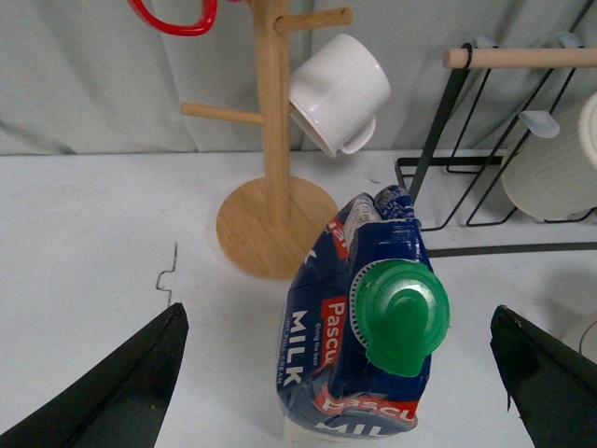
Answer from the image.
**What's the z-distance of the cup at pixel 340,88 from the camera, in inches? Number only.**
10.4

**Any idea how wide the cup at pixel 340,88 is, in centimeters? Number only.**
7.3

